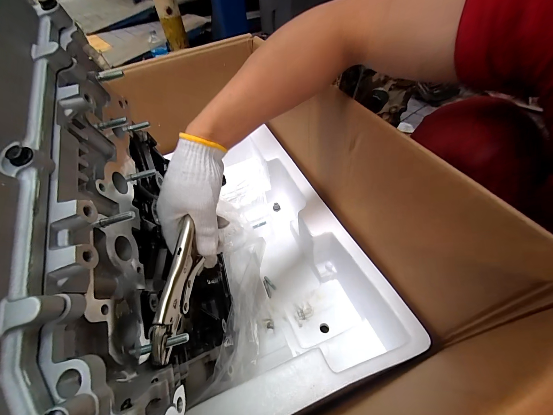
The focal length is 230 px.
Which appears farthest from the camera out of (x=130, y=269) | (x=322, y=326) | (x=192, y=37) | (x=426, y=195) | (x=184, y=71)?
(x=192, y=37)

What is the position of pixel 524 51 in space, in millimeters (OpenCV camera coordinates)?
(197, -124, 186)

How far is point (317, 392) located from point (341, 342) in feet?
0.547

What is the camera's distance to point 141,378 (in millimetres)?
197

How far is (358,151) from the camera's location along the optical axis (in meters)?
0.362

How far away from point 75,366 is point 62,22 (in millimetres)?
276

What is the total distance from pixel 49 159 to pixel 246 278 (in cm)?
38.7

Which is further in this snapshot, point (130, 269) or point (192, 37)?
point (192, 37)

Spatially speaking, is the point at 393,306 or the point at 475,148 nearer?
the point at 475,148

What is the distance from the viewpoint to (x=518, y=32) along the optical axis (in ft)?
0.587

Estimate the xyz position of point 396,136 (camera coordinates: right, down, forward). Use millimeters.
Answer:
(143, -85, 278)

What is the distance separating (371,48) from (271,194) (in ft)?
1.653

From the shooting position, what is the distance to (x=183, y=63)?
0.609 m

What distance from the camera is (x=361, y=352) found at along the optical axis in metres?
0.436

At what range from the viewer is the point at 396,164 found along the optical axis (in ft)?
0.956

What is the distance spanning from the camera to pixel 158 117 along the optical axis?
0.696 m

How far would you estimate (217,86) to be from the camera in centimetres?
69.1

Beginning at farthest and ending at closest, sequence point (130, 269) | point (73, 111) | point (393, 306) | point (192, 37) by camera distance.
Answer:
point (192, 37) > point (393, 306) > point (130, 269) > point (73, 111)

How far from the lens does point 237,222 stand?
67.2 centimetres

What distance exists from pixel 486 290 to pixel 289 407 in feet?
0.881

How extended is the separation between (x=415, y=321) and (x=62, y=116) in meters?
0.481

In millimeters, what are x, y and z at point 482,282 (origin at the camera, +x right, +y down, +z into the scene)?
(211, 76, 240)

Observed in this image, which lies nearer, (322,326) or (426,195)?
(426,195)
